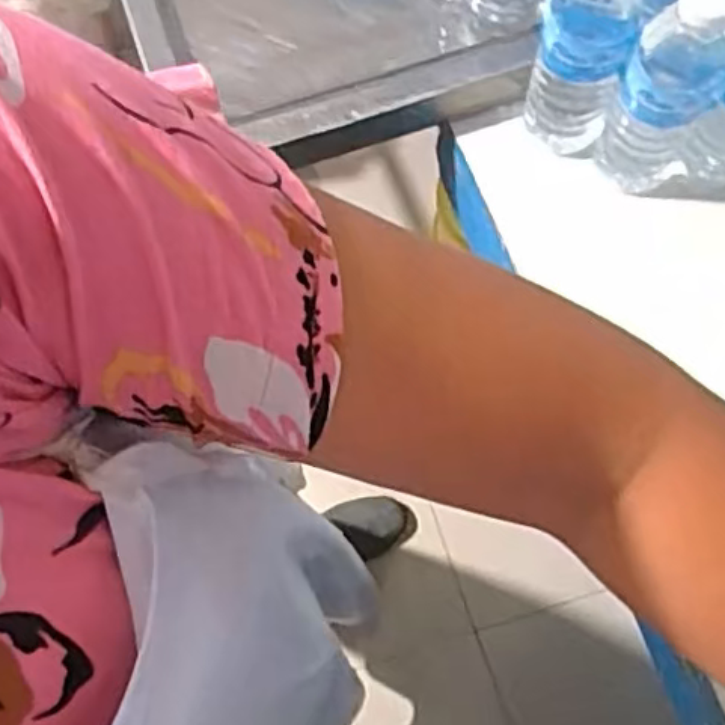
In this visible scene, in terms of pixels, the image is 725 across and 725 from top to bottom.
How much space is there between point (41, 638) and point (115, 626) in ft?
0.081

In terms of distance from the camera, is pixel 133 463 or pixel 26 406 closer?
pixel 26 406

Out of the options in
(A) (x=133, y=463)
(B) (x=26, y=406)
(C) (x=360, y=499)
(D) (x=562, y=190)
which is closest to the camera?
(B) (x=26, y=406)

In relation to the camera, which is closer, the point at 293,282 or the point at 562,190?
the point at 293,282

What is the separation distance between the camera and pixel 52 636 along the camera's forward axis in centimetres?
21.6

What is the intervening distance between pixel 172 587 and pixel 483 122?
536 millimetres

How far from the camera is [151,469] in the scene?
0.767 ft

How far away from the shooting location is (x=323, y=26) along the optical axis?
2.194 feet

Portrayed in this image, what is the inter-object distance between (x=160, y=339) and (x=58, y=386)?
0.030 metres

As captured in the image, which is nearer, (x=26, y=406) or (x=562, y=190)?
(x=26, y=406)

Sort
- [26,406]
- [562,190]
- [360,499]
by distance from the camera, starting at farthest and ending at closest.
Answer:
[360,499] > [562,190] > [26,406]

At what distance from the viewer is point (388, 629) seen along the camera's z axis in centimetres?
138.3

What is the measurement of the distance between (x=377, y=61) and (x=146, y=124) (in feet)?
1.699

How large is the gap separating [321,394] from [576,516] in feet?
0.355

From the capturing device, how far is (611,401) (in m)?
0.259

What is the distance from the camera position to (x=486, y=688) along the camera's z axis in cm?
134.3

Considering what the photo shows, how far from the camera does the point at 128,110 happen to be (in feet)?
0.626

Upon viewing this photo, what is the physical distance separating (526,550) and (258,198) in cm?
122.7

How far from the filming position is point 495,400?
0.249m

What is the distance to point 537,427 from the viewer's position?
0.843 feet

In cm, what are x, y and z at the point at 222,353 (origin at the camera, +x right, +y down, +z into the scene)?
(-3.4, -0.2, 20.6)

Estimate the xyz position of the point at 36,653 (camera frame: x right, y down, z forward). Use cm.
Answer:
(-8.1, 7.2, 21.3)

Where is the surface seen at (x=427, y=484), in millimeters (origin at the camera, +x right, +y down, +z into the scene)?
(20, 39, 285)
